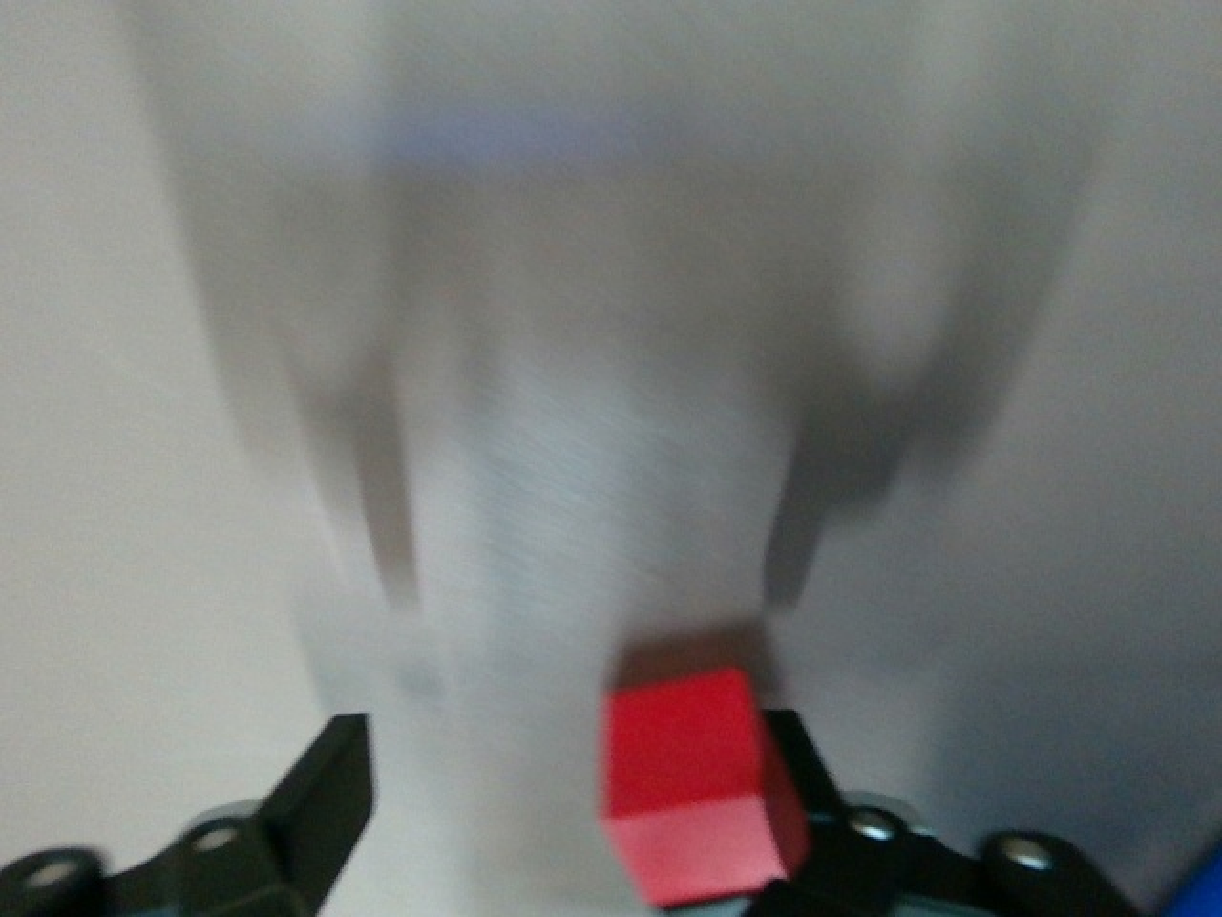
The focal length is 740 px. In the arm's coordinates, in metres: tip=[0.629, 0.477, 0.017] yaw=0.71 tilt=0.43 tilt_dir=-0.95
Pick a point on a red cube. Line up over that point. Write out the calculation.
Red cube: pixel (692, 788)
Where the gripper would land: (576, 640)
Error right in the picture ≈ 0.028 m
Error up in the picture ≈ -0.009 m
Picture right, in the arm's axes = (cos(yaw), sin(yaw)) = (cos(0.71), sin(0.71)) = (0.758, 0.652)
Picture up, in the arm's axes = (-sin(yaw), cos(yaw)) = (-0.652, 0.758)
Move = error right × picture right + error up × picture up = 0.028 × (0.758, 0.652) + (-0.009) × (-0.652, 0.758) = (0.027, 0.011) m
Target = tip + move = (0.629, 0.477) + (0.027, 0.011) = (0.656, 0.488) m
Distance to move = √(0.027² + 0.011²) = 0.029 m
Lined up already (within 0.02 m)? 0.029 ≥ 0.02, so no
